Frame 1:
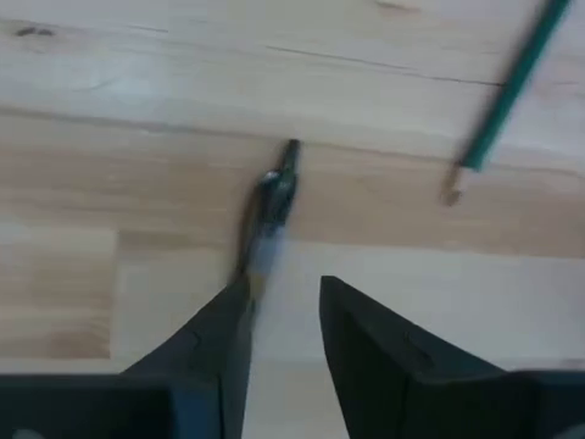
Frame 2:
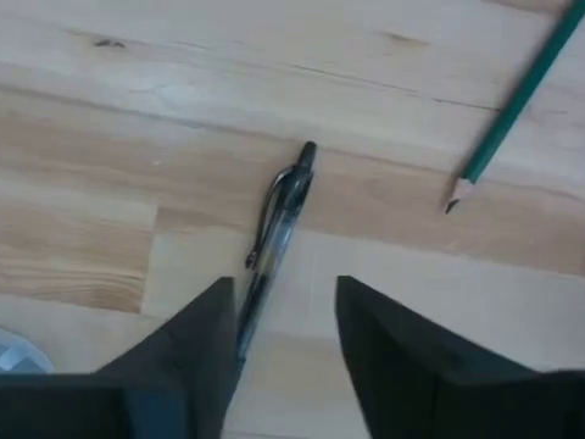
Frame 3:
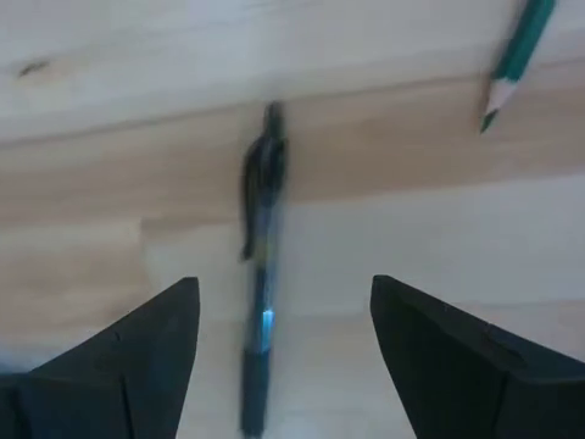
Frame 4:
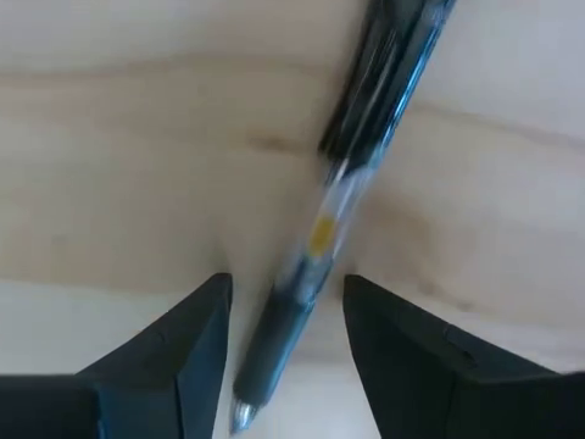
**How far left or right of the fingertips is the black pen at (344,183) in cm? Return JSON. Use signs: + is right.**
{"right_cm": 1.1}

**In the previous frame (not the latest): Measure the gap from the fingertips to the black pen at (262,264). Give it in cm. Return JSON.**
{"result_cm": 3.7}

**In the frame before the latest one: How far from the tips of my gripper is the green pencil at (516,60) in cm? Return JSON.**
{"result_cm": 9.7}

